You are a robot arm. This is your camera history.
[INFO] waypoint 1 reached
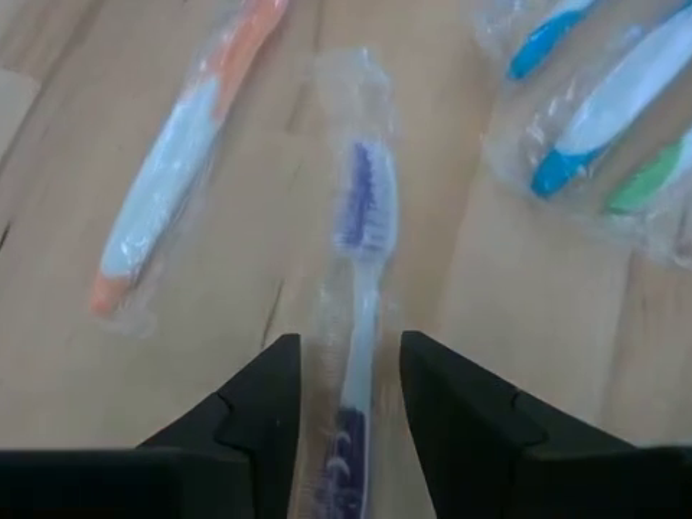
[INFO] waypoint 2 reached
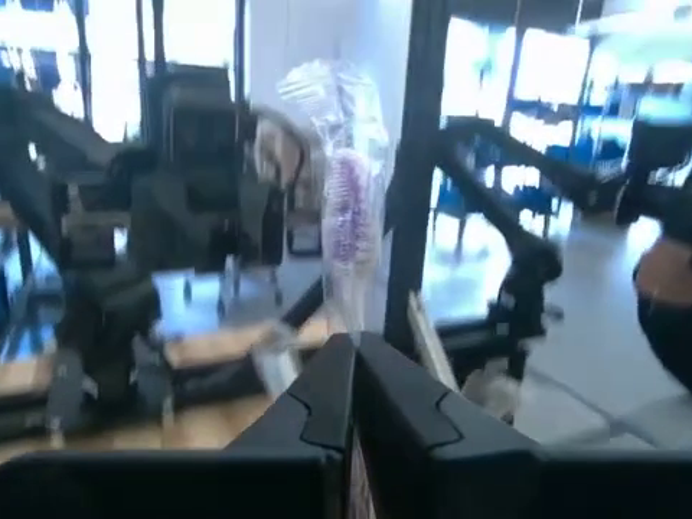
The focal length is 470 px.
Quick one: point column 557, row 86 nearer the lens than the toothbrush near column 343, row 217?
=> nope
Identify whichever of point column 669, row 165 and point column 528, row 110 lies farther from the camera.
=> point column 528, row 110
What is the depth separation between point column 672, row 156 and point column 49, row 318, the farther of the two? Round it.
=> 151 cm
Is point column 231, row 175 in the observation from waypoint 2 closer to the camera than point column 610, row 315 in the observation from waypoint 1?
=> nope
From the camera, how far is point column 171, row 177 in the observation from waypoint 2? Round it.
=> 28 cm
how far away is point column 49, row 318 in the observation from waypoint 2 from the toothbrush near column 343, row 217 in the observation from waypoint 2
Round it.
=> 248 cm
